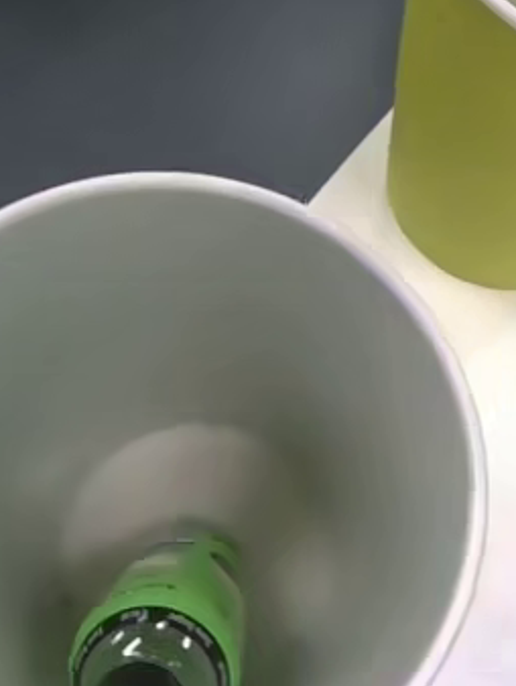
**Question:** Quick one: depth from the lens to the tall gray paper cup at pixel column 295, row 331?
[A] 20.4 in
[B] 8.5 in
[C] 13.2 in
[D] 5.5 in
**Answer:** C

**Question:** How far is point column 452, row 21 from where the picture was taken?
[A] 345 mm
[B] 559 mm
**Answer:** A

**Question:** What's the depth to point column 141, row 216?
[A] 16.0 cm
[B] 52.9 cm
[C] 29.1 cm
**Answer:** C

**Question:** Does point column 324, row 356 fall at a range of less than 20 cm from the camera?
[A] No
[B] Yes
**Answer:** A

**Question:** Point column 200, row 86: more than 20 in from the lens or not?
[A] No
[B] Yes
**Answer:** B

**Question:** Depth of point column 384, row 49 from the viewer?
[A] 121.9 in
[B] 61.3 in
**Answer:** B

